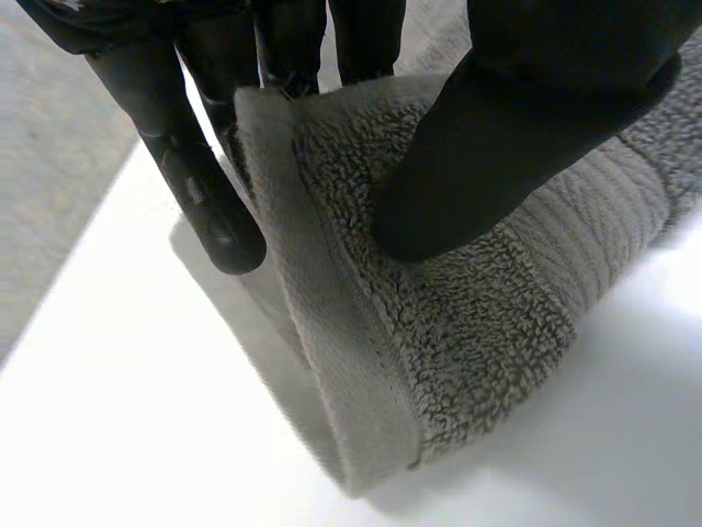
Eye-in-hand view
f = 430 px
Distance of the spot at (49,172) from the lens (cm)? About 53.6 cm.
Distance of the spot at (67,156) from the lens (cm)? About 54.4 cm.
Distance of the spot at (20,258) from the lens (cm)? About 53.2 cm.
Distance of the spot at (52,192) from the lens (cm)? About 54.1 cm.
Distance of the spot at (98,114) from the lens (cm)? About 55.7 cm.
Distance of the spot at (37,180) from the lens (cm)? About 52.9 cm.
